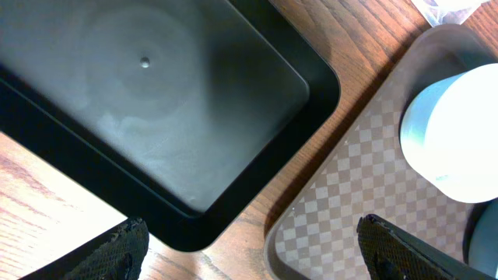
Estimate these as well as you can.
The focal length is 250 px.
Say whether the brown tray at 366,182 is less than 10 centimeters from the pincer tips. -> No
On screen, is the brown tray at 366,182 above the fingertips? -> Yes.
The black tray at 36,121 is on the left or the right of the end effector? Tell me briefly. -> From what I can see, left.
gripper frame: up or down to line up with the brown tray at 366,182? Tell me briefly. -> Move down.
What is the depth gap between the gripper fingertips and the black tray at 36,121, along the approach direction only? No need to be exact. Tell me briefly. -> About 11 centimeters.
